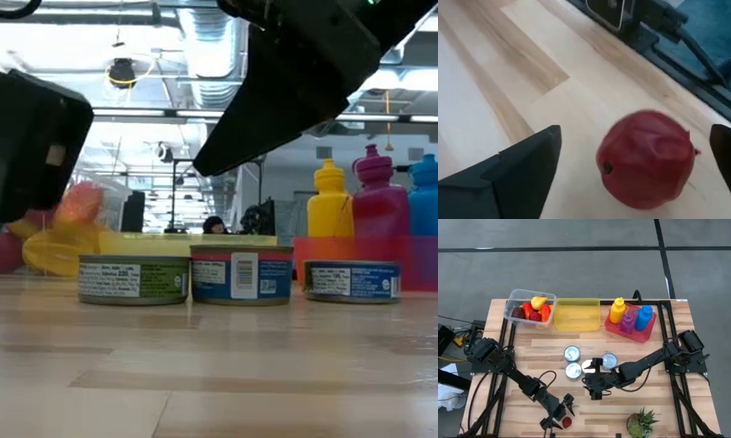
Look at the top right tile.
Planning a pinch grasp: is the red fruit at (646, 159) narrower than the 5.3 cm finger gap?
Yes
So how far away from us is the red fruit at (646, 159) in this picture in centimeters?
Approximately 9.5 cm
